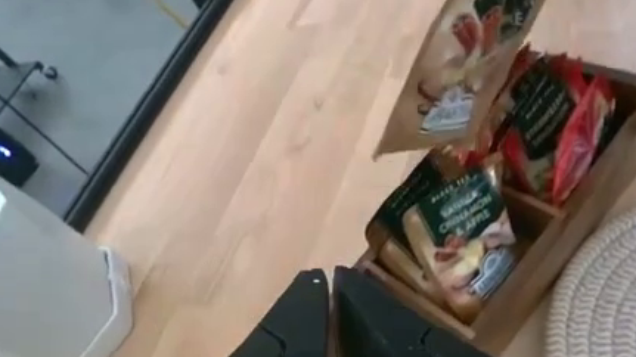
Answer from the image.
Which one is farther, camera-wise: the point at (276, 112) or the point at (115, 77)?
the point at (115, 77)

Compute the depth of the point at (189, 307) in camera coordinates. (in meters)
0.359 m

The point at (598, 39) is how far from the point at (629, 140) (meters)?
0.147 m

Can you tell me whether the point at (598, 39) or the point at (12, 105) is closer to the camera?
the point at (598, 39)

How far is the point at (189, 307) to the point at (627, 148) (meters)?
0.298 m

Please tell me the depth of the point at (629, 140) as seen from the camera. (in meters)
0.250 m

